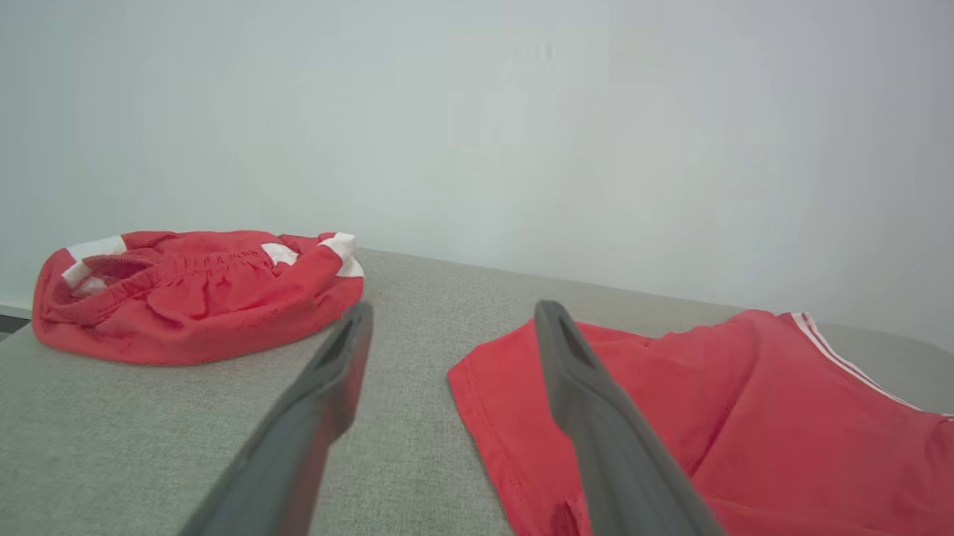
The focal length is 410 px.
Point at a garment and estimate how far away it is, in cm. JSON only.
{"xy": [152, 296], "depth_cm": 26.5}
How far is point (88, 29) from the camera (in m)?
0.49
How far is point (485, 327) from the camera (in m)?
0.34
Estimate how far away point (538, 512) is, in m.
0.21
